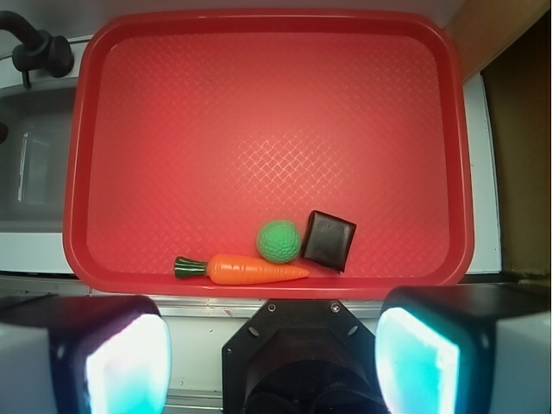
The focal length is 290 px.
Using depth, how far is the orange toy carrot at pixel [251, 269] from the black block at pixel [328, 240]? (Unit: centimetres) 7.8
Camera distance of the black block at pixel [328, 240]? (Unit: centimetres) 27.1
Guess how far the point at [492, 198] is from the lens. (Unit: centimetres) 29.4
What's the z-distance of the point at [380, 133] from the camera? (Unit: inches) 11.9
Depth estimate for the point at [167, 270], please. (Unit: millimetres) 292
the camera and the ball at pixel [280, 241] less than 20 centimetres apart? no
